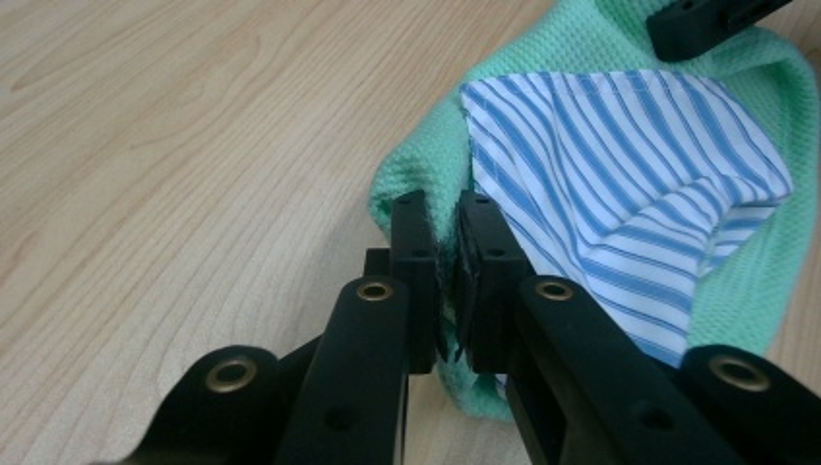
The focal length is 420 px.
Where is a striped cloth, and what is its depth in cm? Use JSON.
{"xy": [632, 169], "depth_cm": 14.0}
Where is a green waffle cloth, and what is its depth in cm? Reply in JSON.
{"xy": [589, 37], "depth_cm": 13.9}
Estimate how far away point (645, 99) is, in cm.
14.5
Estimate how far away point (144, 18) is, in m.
0.20
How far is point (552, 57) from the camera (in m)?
0.14
